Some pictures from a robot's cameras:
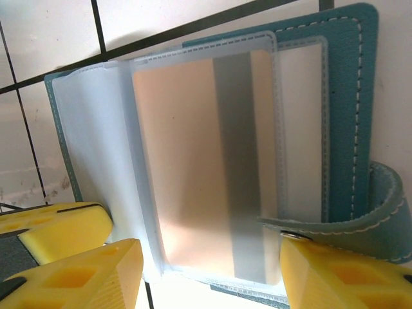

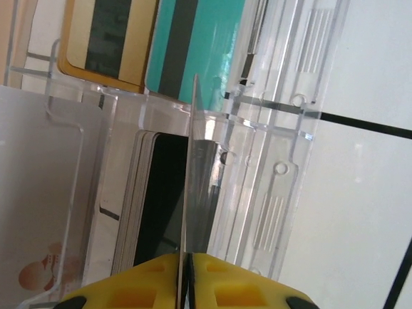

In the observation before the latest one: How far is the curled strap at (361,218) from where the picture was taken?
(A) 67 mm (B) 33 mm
A

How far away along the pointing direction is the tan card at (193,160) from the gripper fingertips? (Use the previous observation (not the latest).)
17 mm

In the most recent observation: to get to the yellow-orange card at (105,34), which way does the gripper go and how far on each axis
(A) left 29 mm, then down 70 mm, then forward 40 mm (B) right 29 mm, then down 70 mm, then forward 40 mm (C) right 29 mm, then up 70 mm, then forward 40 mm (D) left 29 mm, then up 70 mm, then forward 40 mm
D

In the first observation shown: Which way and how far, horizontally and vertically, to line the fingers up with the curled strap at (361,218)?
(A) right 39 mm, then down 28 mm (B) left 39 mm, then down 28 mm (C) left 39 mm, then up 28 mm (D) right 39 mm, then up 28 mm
D

